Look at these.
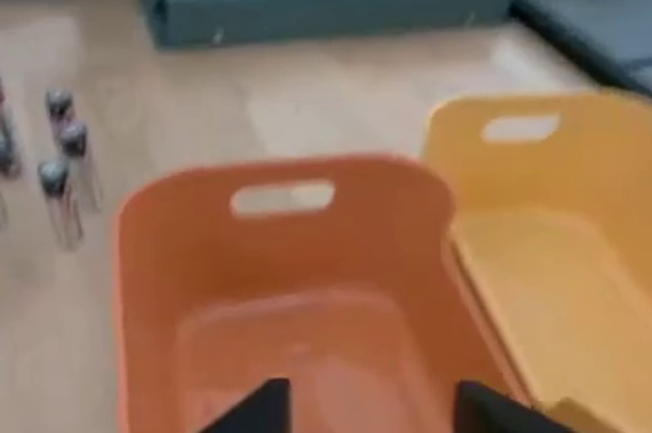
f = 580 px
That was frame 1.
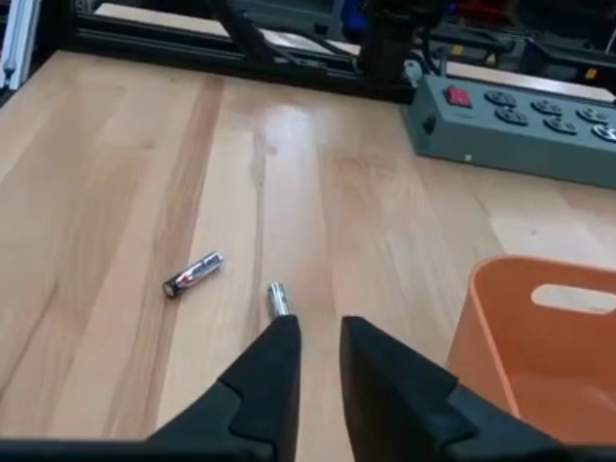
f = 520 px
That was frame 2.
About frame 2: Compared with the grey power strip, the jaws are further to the left in the image.
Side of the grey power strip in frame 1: left.
